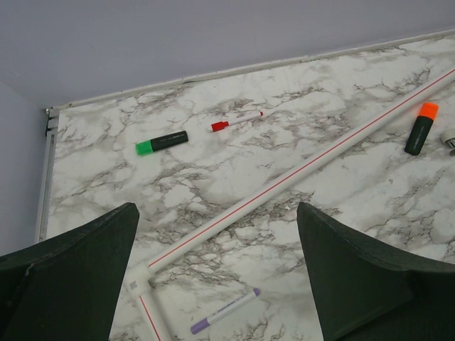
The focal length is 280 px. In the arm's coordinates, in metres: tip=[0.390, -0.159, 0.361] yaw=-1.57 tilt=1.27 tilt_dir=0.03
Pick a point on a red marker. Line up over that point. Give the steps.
Red marker: pixel (218, 126)
Spot straight below the gripper: (248, 262)
Gap right in the picture ≈ -0.051 m
Gap up in the picture ≈ 0.257 m
Picture right, in the arm's axes = (cos(yaw), sin(yaw)) = (cos(-1.57), sin(-1.57)) = (0.001, -1.000)
Picture up, in the arm's axes = (-sin(yaw), cos(yaw)) = (1.000, 0.001)
Move = gap right × picture right + gap up × picture up = -0.051 × (0.001, -1.000) + 0.257 × (1.000, 0.001) = (0.257, 0.051) m
Target = tip + move = (0.390, -0.159) + (0.257, 0.051) = (0.647, -0.108) m
Distance to move = √(0.257² + 0.051²) = 0.262 m
Lined up already (within 0.02 m)? 0.262 ≥ 0.02, so no
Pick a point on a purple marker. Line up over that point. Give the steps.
Purple marker: pixel (242, 301)
Spot straight below the gripper: (248, 262)
Gap right in the picture ≈ -0.011 m
Gap up in the picture ≈ -0.059 m
Picture right, in the arm's axes = (cos(yaw), sin(yaw)) = (cos(-1.57), sin(-1.57)) = (0.001, -1.000)
Picture up, in the arm's axes = (-sin(yaw), cos(yaw)) = (1.000, 0.001)
Move = gap right × picture right + gap up × picture up = -0.011 × (0.001, -1.000) + (-0.059) × (1.000, 0.001) = (-0.059, 0.011) m
Target = tip + move = (0.390, -0.159) + (-0.059, 0.011) = (0.331, -0.148) m
Distance to move = √((-0.059)² + 0.011²) = 0.060 m
Lined up already (within 0.02 m)? 0.060 ≥ 0.02, so no
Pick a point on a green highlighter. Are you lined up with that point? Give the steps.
Green highlighter: pixel (158, 143)
Spot straight below the gripper: (248, 262)
Gap right in the picture ≈ -0.169 m
Gap up in the picture ≈ 0.224 m
Picture right, in the arm's axes = (cos(yaw), sin(yaw)) = (cos(-1.57), sin(-1.57)) = (0.001, -1.000)
Picture up, in the arm's axes = (-sin(yaw), cos(yaw)) = (1.000, 0.001)
Move = gap right × picture right + gap up × picture up = -0.169 × (0.001, -1.000) + 0.224 × (1.000, 0.001) = (0.224, 0.169) m
Target = tip + move = (0.390, -0.159) + (0.224, 0.169) = (0.614, 0.010) m
Distance to move = √(0.224² + 0.169²) = 0.281 m
Lined up (within 0.02 m)? 0.281 ≥ 0.02, so no
